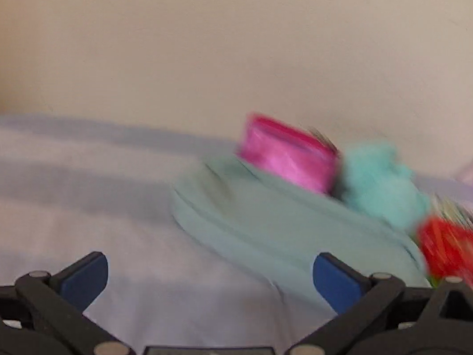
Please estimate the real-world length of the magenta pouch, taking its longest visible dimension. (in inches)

approx. 3.8 in

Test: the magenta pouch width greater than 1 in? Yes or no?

yes

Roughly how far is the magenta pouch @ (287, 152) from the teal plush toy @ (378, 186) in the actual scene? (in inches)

approx. 3.7 in

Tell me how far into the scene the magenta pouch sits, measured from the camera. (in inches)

approx. 12.0 in

